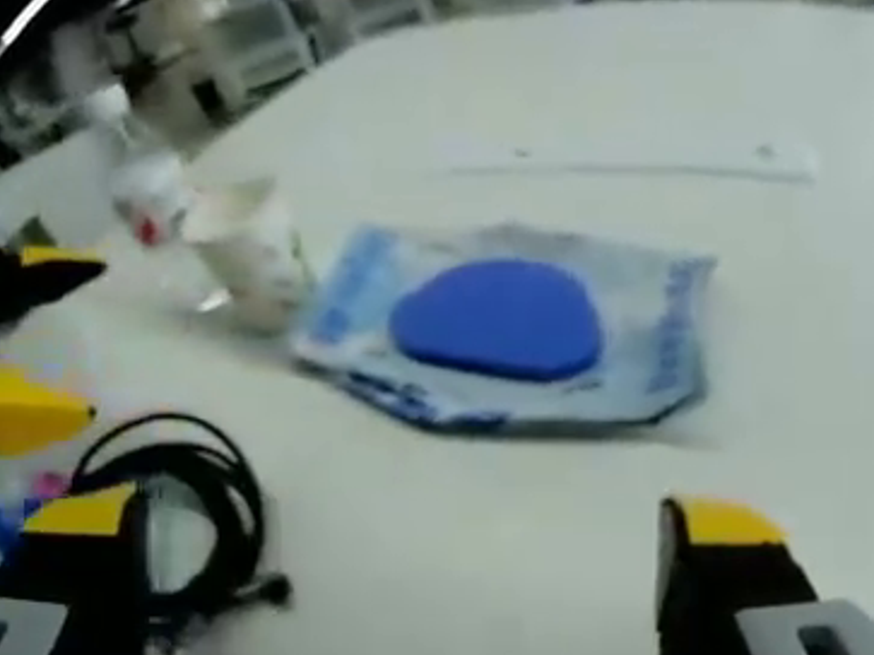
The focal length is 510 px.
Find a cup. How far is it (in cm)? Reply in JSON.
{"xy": [239, 229], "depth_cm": 26.7}
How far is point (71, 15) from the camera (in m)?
4.125
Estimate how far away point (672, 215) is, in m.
0.284
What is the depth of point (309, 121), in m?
0.657
